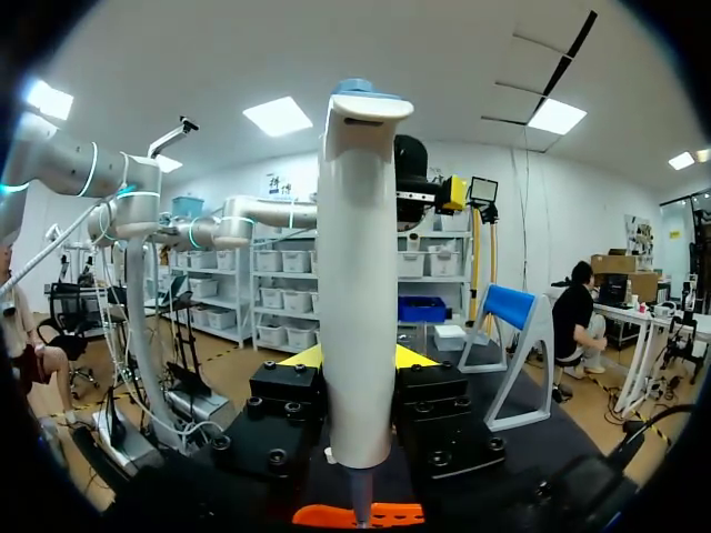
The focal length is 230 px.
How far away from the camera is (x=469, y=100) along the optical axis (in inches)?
66.95

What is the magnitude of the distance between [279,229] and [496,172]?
2700mm

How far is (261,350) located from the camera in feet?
8.203

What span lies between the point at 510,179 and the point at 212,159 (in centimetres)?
429.1

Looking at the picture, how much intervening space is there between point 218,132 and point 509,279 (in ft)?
13.104

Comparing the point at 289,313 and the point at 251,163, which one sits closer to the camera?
the point at 289,313

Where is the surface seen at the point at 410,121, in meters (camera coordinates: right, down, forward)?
(0.557, -1.523, 2.236)

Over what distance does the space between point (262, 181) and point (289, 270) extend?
1.569 metres

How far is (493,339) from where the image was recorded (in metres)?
2.301

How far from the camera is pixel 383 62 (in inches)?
53.85

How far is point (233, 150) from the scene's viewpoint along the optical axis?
9.048ft

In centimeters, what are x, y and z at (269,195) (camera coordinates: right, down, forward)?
(-128.5, -89.6, 306.9)

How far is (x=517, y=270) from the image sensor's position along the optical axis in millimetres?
2363

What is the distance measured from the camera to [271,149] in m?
2.870

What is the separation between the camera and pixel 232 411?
0.953m

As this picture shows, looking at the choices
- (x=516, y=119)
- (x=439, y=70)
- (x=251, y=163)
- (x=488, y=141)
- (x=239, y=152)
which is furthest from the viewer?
(x=251, y=163)
